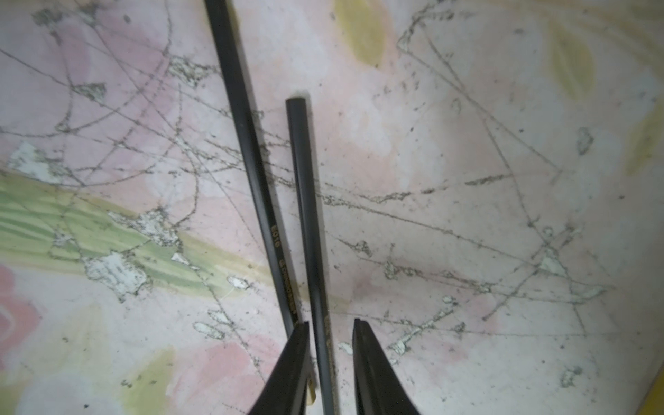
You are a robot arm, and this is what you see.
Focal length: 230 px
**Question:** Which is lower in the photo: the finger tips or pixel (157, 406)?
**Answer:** Pixel (157, 406).

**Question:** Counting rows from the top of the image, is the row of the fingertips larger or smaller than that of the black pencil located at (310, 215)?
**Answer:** Larger.

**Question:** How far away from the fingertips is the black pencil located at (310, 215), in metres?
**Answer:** 0.046 metres.

